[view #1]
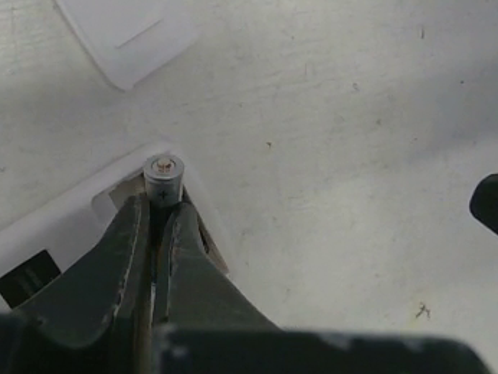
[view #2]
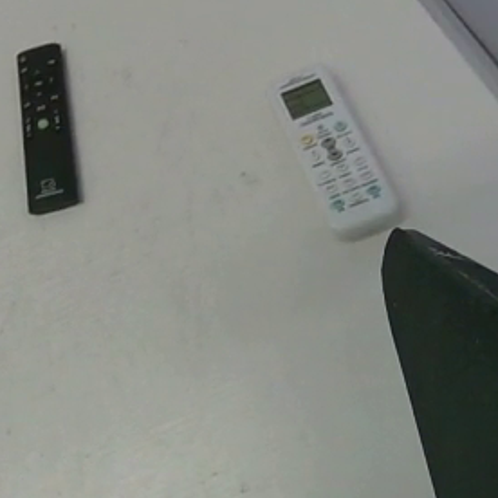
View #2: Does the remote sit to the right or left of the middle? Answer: right
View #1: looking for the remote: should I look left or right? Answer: left
